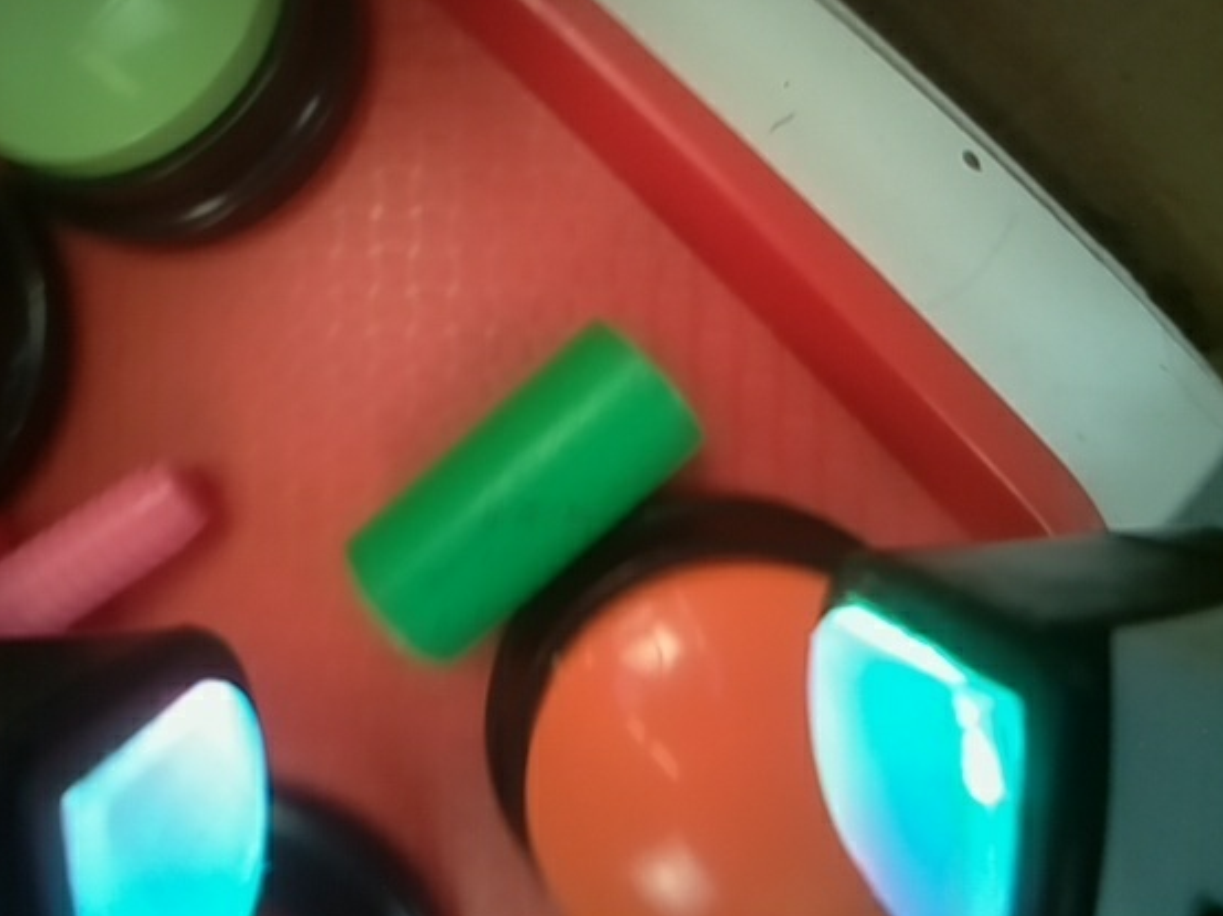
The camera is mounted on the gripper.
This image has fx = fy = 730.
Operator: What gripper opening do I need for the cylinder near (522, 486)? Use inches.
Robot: 1.1 in
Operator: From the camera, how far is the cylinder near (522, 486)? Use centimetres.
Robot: 11.8 cm
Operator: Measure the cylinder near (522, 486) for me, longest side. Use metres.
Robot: 0.061 m
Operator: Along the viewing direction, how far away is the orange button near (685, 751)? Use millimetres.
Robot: 110 mm
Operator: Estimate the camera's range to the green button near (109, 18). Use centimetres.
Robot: 12.2 cm
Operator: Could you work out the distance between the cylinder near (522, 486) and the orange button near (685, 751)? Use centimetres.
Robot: 4.8 cm
